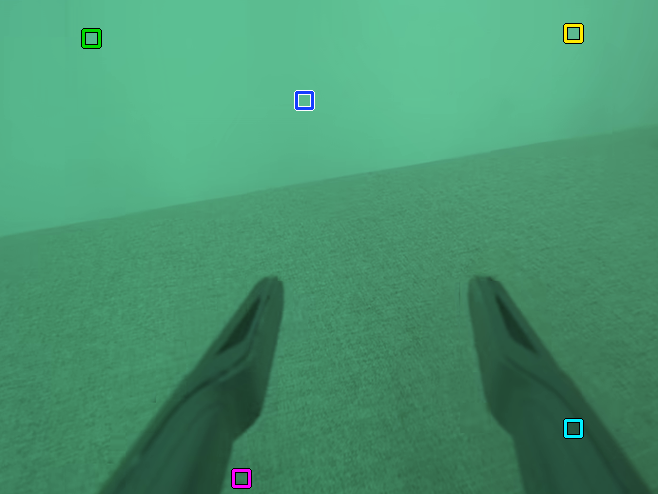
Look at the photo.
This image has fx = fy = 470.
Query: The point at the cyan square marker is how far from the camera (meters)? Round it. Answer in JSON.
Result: {"answer_m": 0.06}
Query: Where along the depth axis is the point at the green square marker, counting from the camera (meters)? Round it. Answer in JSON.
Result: {"answer_m": 0.45}
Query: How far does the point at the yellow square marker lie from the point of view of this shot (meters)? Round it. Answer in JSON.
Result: {"answer_m": 0.58}
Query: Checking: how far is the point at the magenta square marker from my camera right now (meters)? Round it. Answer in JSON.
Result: {"answer_m": 0.15}
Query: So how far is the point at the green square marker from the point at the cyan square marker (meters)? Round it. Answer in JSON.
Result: {"answer_m": 0.52}
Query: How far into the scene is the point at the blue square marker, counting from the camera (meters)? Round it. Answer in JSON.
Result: {"answer_m": 0.53}
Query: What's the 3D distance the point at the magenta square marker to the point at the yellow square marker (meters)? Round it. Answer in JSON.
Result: {"answer_m": 0.65}
